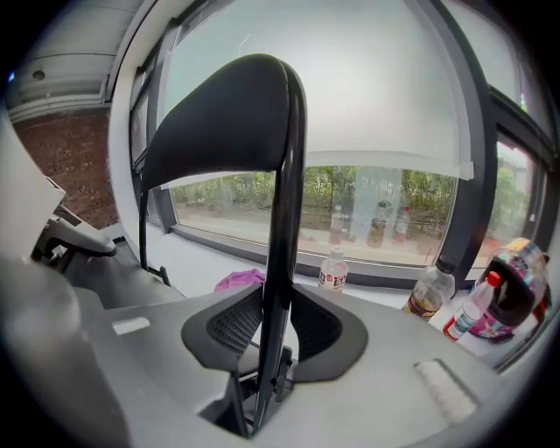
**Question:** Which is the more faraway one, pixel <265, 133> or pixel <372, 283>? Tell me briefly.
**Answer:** Pixel <372, 283> is further.

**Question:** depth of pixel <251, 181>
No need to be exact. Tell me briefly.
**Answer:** Its depth is about 55 cm.

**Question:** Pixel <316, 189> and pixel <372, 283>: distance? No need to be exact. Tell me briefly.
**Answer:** Somewhere around 38 cm.

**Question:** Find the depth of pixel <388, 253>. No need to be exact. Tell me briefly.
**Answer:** Maybe 40 cm.

